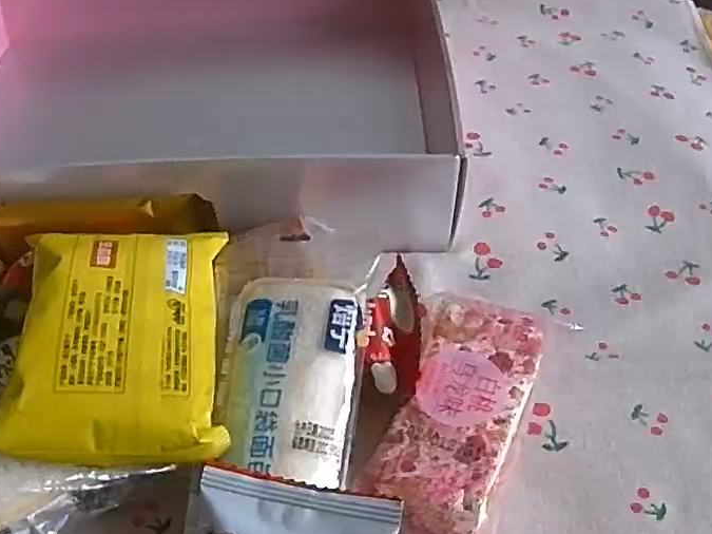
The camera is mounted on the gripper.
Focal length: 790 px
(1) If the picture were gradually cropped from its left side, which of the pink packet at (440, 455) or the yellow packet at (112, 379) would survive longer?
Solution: The pink packet
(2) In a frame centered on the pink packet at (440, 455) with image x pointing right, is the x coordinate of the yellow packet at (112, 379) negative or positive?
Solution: Negative
